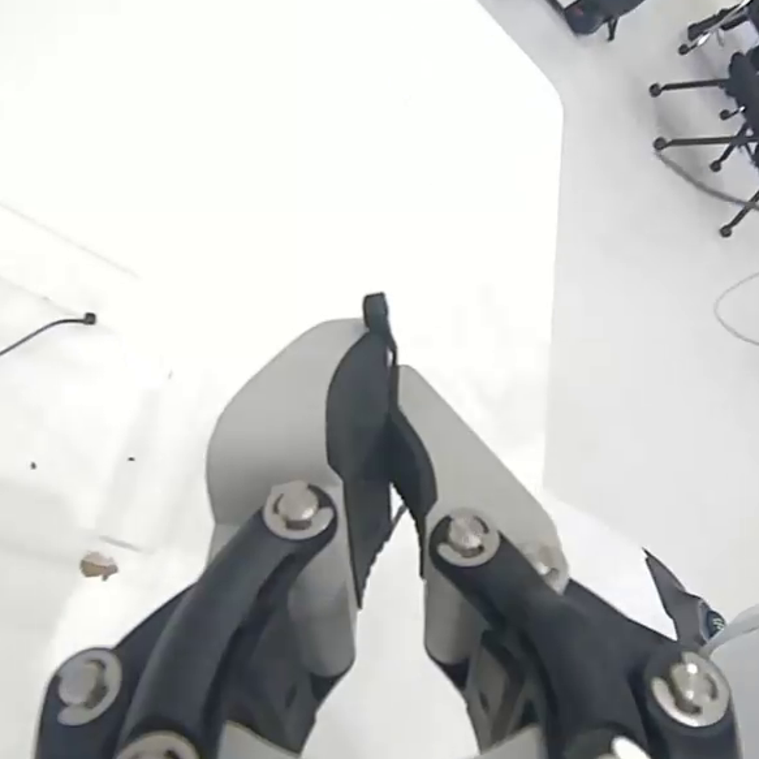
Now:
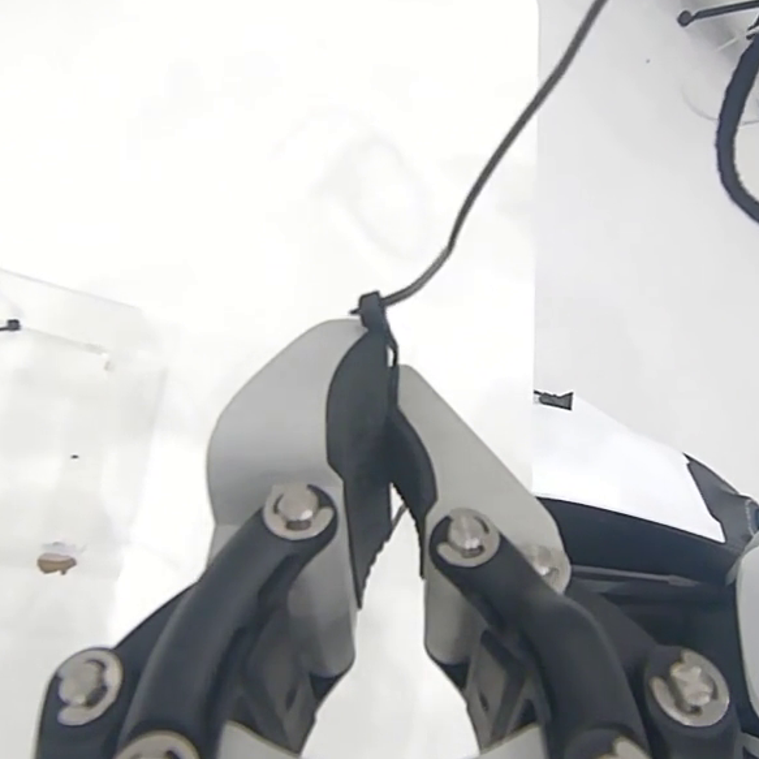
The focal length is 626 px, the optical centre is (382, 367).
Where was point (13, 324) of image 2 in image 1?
[89, 318]
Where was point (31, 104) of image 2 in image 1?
[128, 115]
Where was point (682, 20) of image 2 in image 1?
[658, 145]
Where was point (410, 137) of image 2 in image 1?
[453, 207]
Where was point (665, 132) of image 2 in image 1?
[634, 244]
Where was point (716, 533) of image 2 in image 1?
[670, 630]
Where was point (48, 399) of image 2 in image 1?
[112, 398]
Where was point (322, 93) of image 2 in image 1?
[381, 153]
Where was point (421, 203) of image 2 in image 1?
[458, 269]
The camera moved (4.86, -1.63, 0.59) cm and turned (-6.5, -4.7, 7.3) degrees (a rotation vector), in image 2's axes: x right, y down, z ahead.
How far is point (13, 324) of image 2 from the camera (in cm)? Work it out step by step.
Match in image 1: (89, 318)
Lens distortion: too large to triangulate
Depth ≈ 24.9 cm
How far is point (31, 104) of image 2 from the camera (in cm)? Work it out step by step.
Match in image 1: (128, 115)
Lens distortion: too large to triangulate
Depth ≈ 28.1 cm
